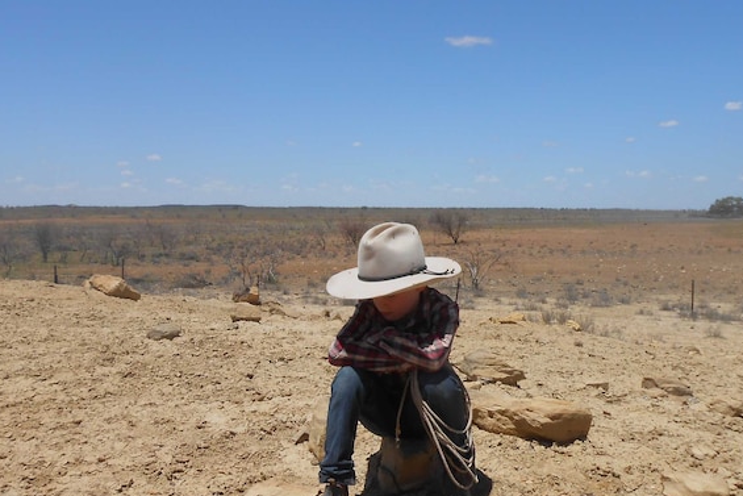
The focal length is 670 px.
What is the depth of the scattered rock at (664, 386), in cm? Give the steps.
Endpoints: (641, 380), (693, 392)
Real size ≈ 36.6 cm
Apparent size = √((693 − 641)² + (392 − 380)²) = 53 px
Depth = focal length × real size / apparent size = 670 × 36.6 / 53 = 462.7 cm
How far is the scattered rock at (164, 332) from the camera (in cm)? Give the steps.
Endpoints: (147, 333), (181, 332)
Real size ≈ 27.0 cm
Apparent size = √((181 − 147)² + (333 − 332)²) = 34 px
Depth = focal length × real size / apparent size = 670 × 27.0 / 34 = 532.1 cm
